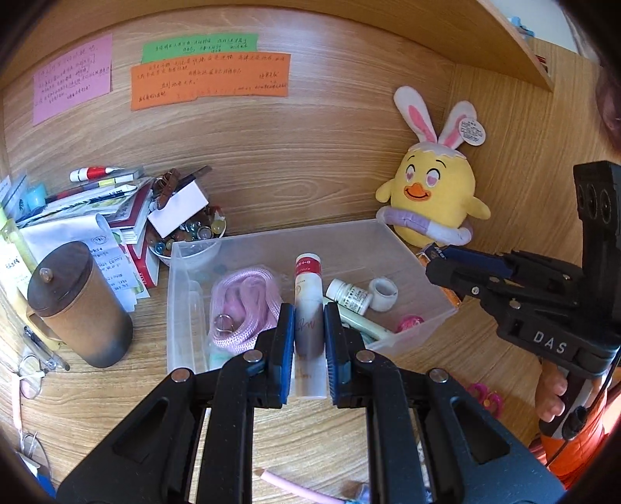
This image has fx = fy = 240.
Looking through the camera, the surface at <170, 176> is about 23 cm away.
The distance of the surface at <170, 176> from the surface at <248, 385> is about 25 cm.
From the viewpoint of this photo, the surface at <214, 288> is 24 cm away.
Between the surface at <467, 315> and the surface at <313, 352>, the greater distance from the camera belongs to the surface at <467, 315>.
